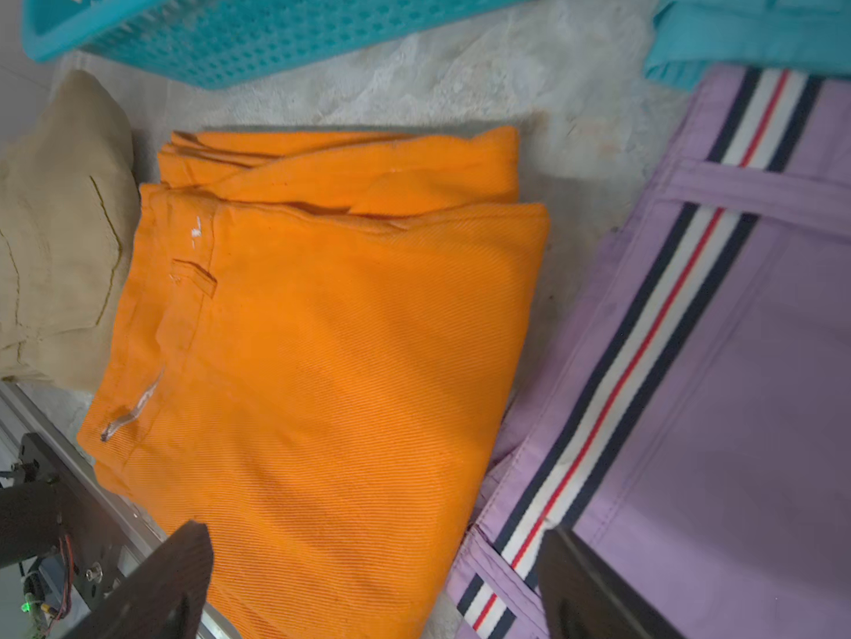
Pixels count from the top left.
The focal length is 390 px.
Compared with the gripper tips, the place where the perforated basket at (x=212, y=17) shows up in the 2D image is higher.
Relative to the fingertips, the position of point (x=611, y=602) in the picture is lower.
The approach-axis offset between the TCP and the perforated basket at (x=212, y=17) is 17.4 centimeters.
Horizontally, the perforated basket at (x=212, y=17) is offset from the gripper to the left.
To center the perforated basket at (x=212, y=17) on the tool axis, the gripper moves 8.5 centimeters left and 12.2 centimeters up.
